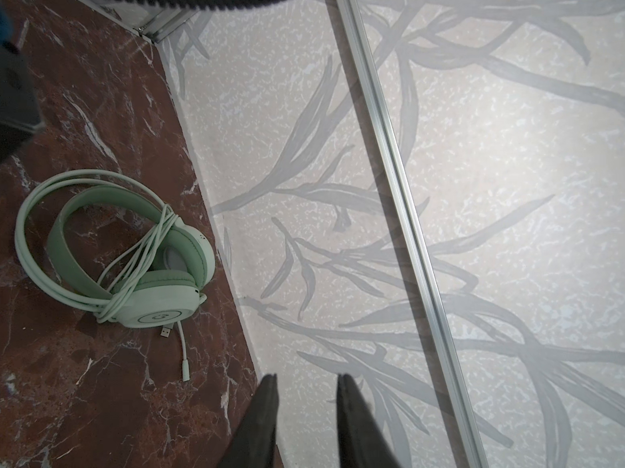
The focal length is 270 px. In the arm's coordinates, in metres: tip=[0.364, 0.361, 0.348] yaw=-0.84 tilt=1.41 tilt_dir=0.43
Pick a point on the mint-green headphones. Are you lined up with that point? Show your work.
Mint-green headphones: at (130, 256)
Where the gripper would land if lowered straight down: left of the picture
Gap right in the picture ≈ 0.060 m
Gap up in the picture ≈ 0.226 m
Picture right, in the arm's axes = (cos(yaw), sin(yaw)) = (cos(-0.84), sin(-0.84)) = (0.667, -0.745)
Picture up, in the arm's axes = (-sin(yaw), cos(yaw)) = (0.745, 0.667)
Move = gap right · picture right + gap up · picture up = 0.060 · (0.667, -0.745) + 0.226 · (0.745, 0.667) = (0.208, 0.106) m
Goal = tip + move = (0.364, 0.361) + (0.208, 0.106) = (0.572, 0.467) m
Distance to move = √(0.208² + 0.106²) = 0.233 m
Lined up (within 0.02 m)? 0.233 ≥ 0.02, so no
